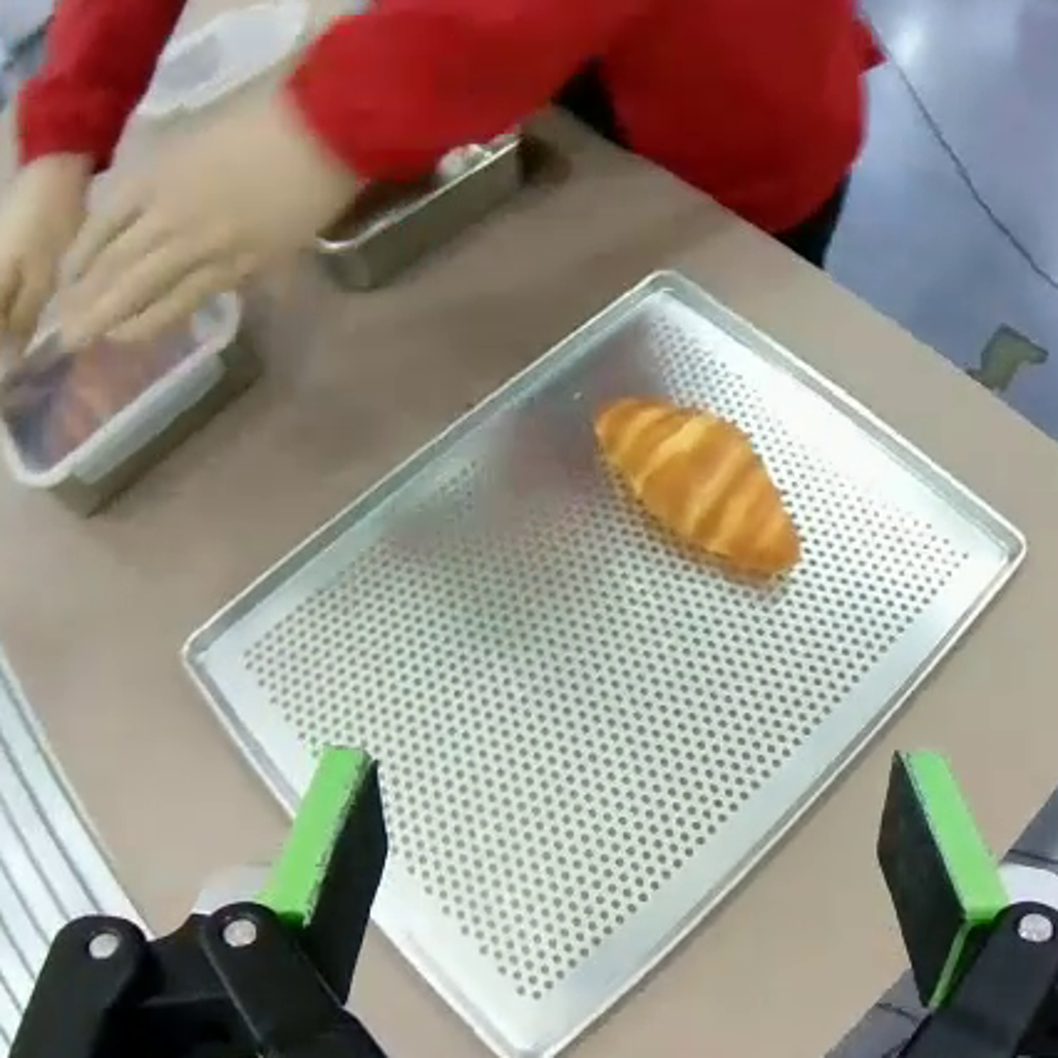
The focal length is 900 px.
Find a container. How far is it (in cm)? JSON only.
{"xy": [393, 224], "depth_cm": 57.7}
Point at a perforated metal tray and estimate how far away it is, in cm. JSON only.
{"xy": [597, 716], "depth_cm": 46.8}
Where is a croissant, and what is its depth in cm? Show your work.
Pixel: (696, 473)
Endpoints: (615, 402), (796, 558)
Size in pixels = sqrt((796 - 615)**2 + (558 - 402)**2) = 239 px
Actual size ~ 13.8 cm
Distance from the camera = focal length * actual size / size in pixels = 900 * 13.8 / 239 = 52.0 cm
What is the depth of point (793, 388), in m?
0.565
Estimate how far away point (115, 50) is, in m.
0.455
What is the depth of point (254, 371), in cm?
57.2
